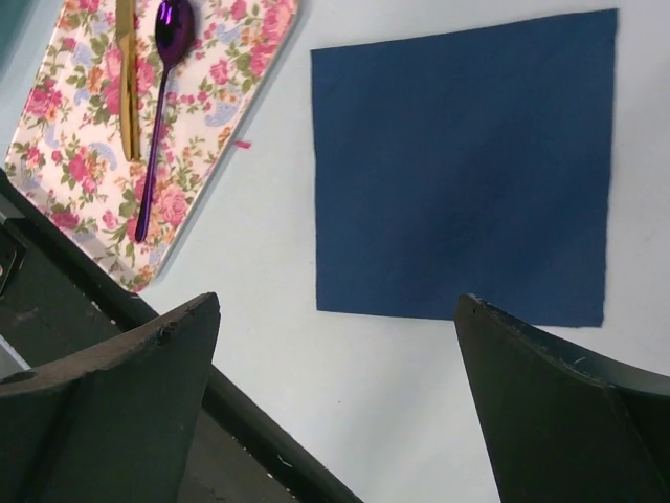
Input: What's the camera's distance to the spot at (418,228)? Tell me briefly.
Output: 298mm from the camera.
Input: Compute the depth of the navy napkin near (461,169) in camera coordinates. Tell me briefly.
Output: Maybe 284mm.
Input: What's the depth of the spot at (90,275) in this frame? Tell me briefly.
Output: Looks like 415mm.
